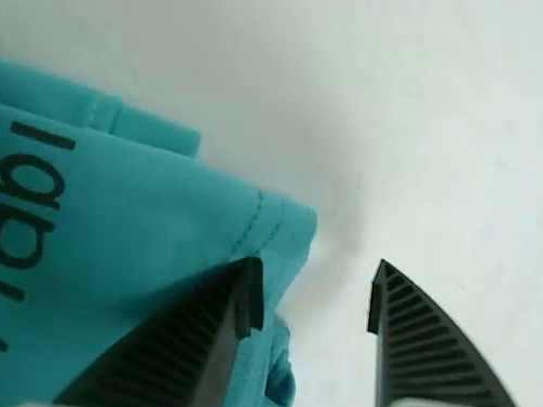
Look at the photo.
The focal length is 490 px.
Distance from camera to pixel (337,276) minus distance to pixel (265,51): what is it (cm)? Return JSON.
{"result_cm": 2.2}
What's the camera's distance to pixel (486,377) (cm)? Return JSON.
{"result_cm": 8.6}
How much distance separates the camera from pixel (150,97) (cm)? Return JSON.
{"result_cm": 12.0}
If I'm looking through this camera, how far away is pixel (301,317) (cm)? Return JSON.
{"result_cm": 14.2}
distance camera pixel (351,76)
(in cm) Return JSON.
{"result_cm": 11.8}
Kindly provide the distance between pixel (337,276) and pixel (265,51). (in cm) Return JSON.
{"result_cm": 6.4}
